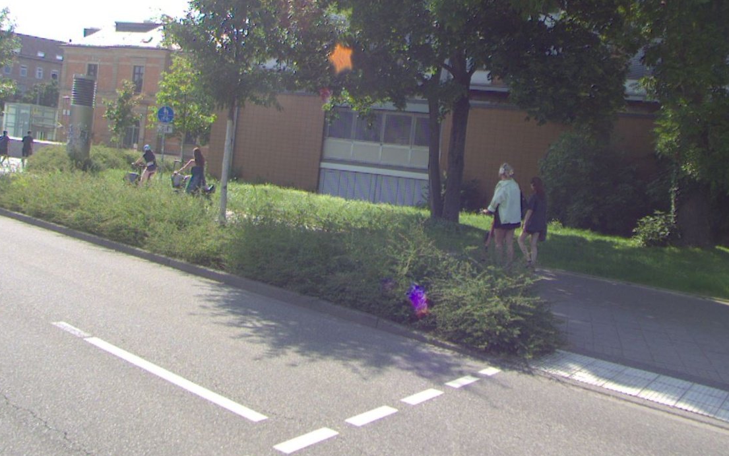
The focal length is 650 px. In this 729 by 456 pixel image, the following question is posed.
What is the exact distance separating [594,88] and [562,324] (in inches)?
243

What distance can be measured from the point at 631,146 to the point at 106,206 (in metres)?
21.1

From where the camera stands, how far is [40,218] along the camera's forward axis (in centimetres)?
1321

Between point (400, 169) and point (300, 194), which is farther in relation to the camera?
point (400, 169)

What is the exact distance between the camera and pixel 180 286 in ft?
27.7

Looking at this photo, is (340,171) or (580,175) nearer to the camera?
(580,175)

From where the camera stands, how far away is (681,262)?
564 inches

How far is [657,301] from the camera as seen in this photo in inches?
416

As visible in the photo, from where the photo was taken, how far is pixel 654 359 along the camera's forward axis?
713 cm

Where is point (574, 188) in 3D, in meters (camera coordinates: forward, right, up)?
(24.36, 7.84, 1.43)

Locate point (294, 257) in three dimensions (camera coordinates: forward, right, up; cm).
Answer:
(851, -91, -36)

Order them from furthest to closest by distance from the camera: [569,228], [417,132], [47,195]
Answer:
1. [417,132]
2. [569,228]
3. [47,195]

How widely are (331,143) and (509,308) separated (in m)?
24.7

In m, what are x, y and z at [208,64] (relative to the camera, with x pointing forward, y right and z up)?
(9.21, -2.24, 2.26)

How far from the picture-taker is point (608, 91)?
11.9 metres

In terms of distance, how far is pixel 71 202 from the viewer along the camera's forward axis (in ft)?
41.3

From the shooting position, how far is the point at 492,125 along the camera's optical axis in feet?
91.3

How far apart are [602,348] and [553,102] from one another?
605 cm

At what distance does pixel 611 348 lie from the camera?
24.3 ft

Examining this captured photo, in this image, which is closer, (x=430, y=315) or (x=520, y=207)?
(x=430, y=315)

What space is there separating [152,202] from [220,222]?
6.33 feet

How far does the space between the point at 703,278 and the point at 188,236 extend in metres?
9.59

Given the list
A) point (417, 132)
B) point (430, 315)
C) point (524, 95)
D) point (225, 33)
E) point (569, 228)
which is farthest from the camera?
point (417, 132)
